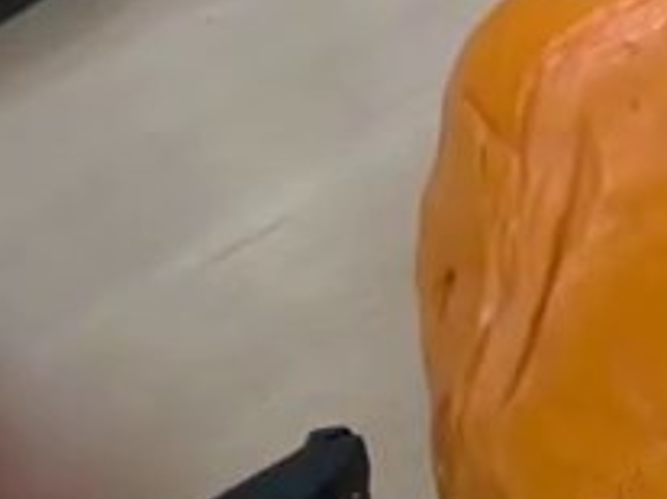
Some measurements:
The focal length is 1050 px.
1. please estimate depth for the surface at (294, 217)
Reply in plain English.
It's 127 mm away.
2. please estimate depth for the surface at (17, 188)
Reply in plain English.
It's 130 mm away.
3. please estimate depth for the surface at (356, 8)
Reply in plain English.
It's 124 mm away.
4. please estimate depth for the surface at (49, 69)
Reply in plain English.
It's 128 mm away.
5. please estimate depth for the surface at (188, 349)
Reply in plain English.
It's 129 mm away.
